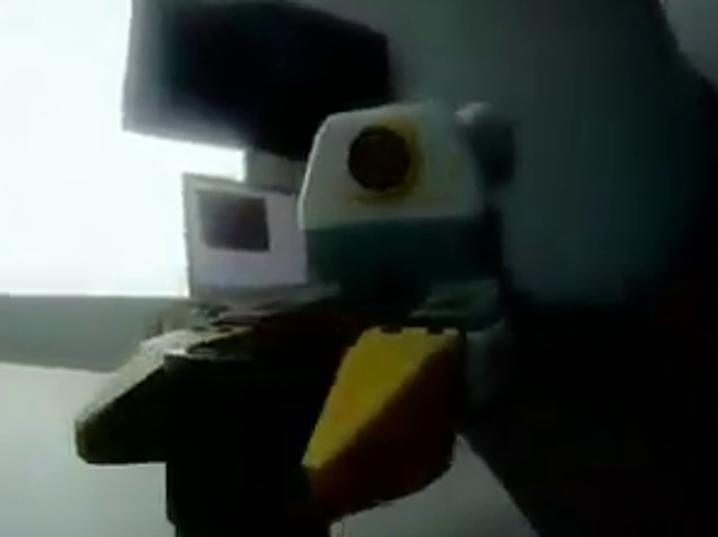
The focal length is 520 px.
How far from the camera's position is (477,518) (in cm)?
29.6

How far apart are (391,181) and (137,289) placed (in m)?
1.210

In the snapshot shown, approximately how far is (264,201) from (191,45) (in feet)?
1.192

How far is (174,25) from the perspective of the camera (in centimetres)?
86.7

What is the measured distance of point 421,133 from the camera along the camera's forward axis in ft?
0.608

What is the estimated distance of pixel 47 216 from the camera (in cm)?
126.7

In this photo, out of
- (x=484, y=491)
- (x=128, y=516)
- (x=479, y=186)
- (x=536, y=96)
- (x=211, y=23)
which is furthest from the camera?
(x=536, y=96)

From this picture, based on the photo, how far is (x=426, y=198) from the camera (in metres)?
0.184

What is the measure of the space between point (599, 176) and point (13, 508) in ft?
4.448

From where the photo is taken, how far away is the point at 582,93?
124.6 cm

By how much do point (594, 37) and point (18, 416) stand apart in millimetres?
1567

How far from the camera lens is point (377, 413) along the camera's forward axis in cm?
7.6

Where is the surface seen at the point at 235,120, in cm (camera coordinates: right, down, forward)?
(-22.4, -28.7, 94.8)

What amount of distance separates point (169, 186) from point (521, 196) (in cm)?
89.0

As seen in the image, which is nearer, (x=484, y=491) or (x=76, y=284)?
(x=484, y=491)

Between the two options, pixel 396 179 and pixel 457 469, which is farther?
pixel 457 469

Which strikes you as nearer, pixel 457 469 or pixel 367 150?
pixel 367 150

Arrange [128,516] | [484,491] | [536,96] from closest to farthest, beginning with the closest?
[128,516], [484,491], [536,96]

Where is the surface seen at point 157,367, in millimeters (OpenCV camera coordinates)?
(-40, 20, 96)

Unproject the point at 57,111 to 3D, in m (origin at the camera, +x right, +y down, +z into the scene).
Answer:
(-0.857, -0.498, 1.298)

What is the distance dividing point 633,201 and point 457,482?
1131 millimetres

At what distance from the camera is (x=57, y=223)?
126.4cm

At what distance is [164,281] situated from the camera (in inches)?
49.19
